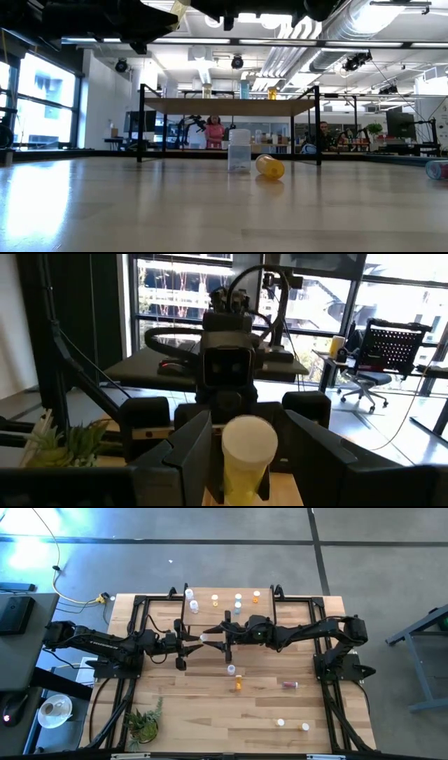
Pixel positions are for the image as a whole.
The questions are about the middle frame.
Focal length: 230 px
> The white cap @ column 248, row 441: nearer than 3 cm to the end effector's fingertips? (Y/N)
Y
